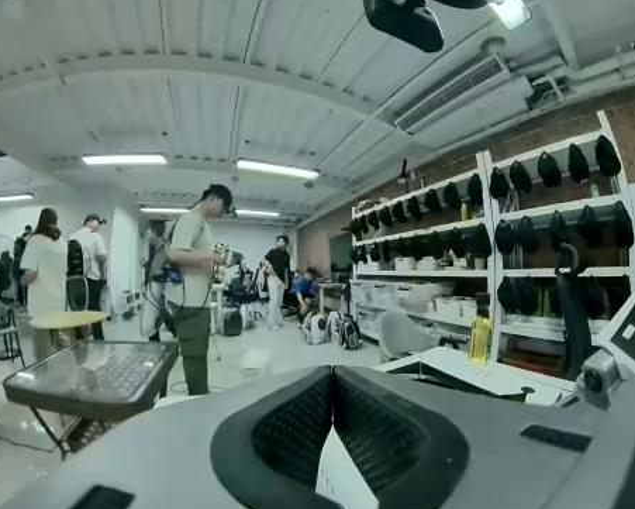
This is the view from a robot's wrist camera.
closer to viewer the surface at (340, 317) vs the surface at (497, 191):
the surface at (497, 191)
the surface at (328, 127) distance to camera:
8.7 ft
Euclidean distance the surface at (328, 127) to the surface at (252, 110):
3.3 ft
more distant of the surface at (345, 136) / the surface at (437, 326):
the surface at (345, 136)
